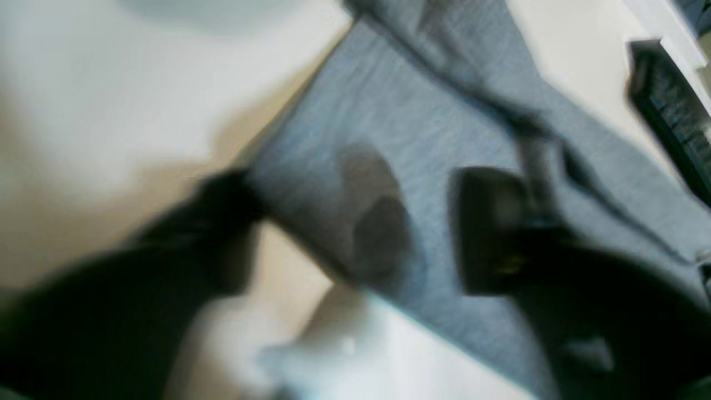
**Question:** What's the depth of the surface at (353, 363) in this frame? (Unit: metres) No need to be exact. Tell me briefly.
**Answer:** 0.11 metres from the camera.

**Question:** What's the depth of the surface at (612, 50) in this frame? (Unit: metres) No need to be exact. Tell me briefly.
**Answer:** 0.31 metres from the camera.

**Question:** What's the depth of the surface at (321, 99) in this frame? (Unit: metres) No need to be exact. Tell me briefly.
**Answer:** 0.13 metres from the camera.

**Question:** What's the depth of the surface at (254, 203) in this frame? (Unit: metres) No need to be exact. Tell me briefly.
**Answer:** 0.10 metres from the camera.

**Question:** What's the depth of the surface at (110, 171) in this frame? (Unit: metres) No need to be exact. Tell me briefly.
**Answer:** 0.10 metres from the camera.

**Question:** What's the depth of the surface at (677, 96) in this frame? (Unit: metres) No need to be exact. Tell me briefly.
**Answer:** 0.33 metres from the camera.

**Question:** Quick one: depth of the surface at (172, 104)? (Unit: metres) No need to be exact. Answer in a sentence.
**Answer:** That's 0.11 metres.

